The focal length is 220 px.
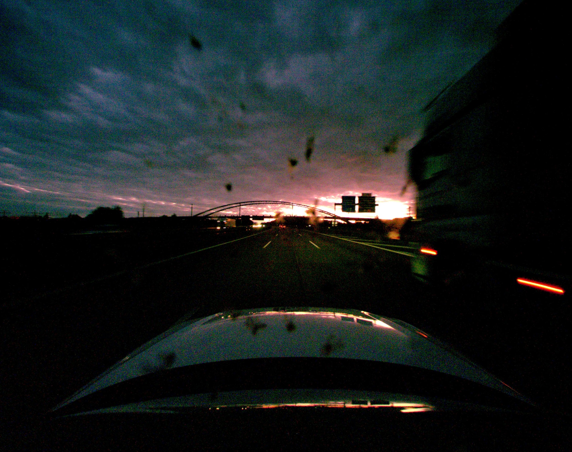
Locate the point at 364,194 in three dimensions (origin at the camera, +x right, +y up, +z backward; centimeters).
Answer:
(2276, 888, -6306)

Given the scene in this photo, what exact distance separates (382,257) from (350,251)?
2569 millimetres

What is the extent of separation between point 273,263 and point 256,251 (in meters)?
4.34

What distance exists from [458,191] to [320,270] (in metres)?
4.63

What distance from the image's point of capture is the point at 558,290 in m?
2.10

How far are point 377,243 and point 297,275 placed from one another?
12.2 m

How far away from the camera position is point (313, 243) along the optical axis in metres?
17.5

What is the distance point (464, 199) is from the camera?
3336 millimetres

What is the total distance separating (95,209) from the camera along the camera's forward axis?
56500 mm

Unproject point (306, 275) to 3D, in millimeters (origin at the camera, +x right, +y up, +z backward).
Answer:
(648, -1468, -6581)

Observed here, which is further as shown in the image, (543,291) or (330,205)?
(330,205)

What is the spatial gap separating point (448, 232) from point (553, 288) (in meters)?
1.50

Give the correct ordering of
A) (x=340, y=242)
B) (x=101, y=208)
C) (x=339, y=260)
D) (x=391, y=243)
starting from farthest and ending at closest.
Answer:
(x=101, y=208) > (x=340, y=242) > (x=391, y=243) > (x=339, y=260)

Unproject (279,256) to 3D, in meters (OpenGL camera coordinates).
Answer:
(-0.28, -1.48, -10.66)

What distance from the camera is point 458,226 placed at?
138 inches

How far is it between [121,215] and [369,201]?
69485 millimetres

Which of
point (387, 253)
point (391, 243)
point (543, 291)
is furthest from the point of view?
point (391, 243)

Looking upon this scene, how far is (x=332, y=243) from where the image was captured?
18.1 m

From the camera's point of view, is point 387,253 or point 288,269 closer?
point 288,269

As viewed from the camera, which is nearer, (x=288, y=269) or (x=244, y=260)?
(x=288, y=269)

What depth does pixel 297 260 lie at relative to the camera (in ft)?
30.7

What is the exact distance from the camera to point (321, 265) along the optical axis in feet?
26.6

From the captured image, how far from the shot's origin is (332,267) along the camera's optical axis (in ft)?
25.6
